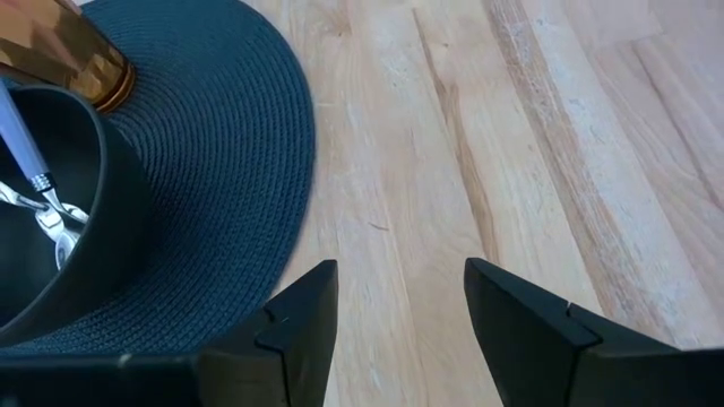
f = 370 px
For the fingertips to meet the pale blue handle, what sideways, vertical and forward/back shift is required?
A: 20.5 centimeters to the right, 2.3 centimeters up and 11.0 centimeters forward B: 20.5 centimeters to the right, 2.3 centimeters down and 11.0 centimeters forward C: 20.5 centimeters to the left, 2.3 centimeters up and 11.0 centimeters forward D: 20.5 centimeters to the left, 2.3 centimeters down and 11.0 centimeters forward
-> C: 20.5 centimeters to the left, 2.3 centimeters up and 11.0 centimeters forward
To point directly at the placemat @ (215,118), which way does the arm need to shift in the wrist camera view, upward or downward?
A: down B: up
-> B: up
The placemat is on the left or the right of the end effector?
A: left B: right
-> A: left
